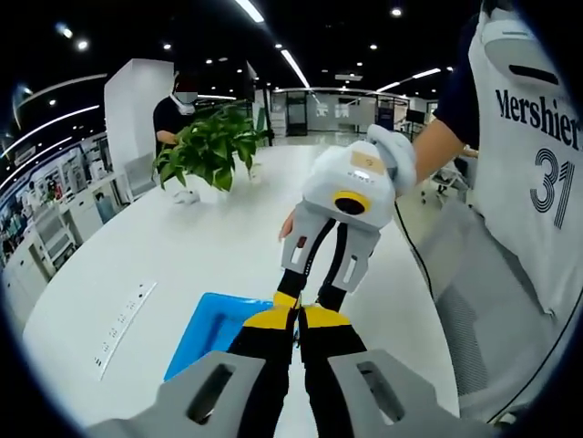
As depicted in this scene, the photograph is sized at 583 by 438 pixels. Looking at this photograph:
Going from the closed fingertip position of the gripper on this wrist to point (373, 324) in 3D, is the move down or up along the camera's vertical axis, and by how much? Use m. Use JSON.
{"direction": "down", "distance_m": 0.109}

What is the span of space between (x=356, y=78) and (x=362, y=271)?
6.319 meters

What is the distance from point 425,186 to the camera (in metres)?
2.725

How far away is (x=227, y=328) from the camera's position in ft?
0.847

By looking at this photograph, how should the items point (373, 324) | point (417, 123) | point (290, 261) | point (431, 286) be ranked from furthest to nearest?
point (417, 123) > point (431, 286) > point (373, 324) > point (290, 261)

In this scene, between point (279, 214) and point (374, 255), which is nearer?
point (374, 255)

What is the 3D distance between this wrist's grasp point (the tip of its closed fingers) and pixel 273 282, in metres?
0.247

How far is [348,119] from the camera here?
17.936 ft

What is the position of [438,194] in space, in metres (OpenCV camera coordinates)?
(2.020, -0.353, 2.106)

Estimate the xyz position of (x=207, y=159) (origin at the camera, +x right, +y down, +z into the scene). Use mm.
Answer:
(-268, -188, 530)

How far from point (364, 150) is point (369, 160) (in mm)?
11

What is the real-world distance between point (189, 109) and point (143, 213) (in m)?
0.931

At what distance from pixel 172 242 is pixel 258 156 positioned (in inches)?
40.98

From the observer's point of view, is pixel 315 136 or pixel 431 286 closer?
pixel 431 286

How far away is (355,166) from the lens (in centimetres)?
12.7

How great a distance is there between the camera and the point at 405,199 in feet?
7.642

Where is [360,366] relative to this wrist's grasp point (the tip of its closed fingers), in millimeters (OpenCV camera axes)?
(20, -8, -66)

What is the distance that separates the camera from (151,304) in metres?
0.281

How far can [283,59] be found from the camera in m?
3.480

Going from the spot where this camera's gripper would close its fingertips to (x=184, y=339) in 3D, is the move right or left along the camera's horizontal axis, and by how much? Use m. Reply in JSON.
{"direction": "left", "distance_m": 0.150}

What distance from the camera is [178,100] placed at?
39.98 inches

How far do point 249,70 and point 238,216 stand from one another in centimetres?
156.4

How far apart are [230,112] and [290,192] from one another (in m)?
0.371

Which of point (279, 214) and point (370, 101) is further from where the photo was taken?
point (370, 101)

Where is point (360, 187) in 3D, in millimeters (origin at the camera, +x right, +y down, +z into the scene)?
(45, -22, 125)

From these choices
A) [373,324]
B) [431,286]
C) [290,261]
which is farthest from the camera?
[431,286]

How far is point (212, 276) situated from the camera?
364 millimetres
